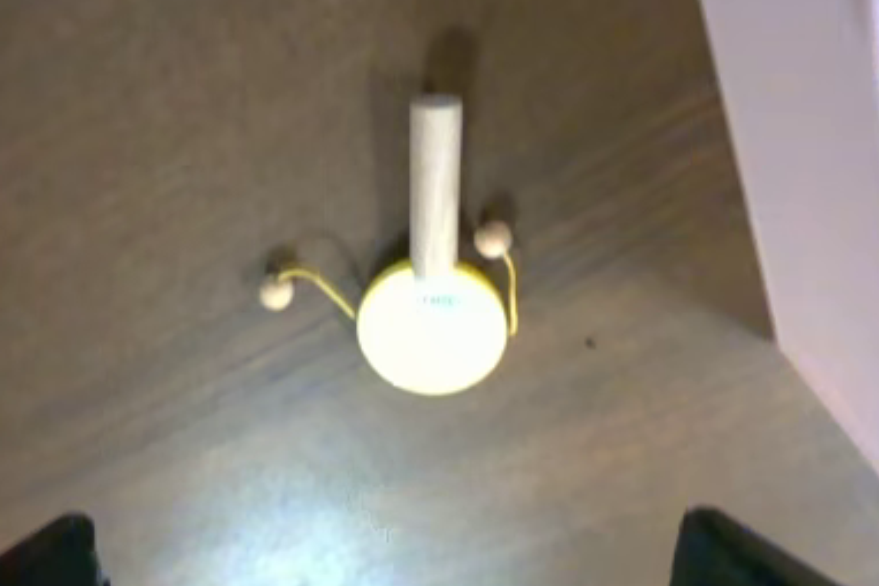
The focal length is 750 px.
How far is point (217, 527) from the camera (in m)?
0.310
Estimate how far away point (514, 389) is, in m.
0.269
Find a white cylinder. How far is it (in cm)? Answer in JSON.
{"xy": [436, 109], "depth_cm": 21.3}
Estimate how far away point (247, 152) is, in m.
0.243
